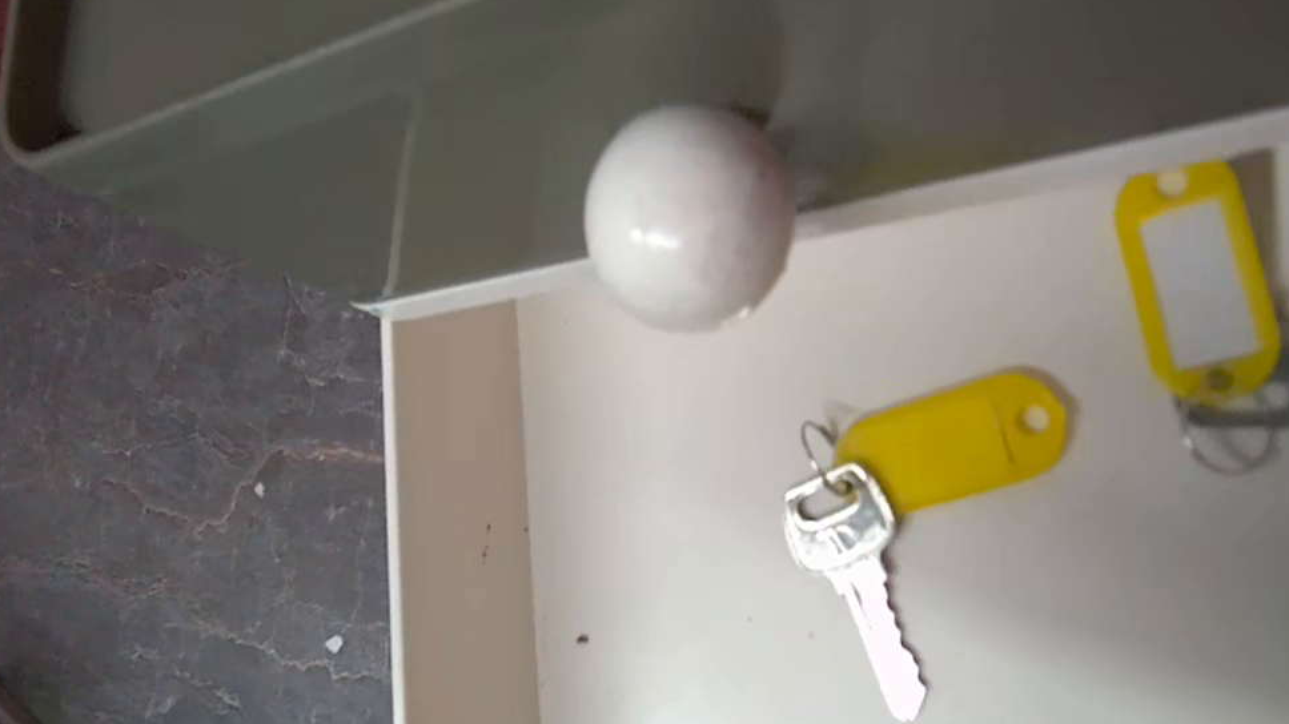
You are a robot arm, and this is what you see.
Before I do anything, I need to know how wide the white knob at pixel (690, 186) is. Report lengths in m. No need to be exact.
0.03 m
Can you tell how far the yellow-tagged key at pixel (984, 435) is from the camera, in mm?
195 mm
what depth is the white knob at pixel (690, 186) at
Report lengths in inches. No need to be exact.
4 in
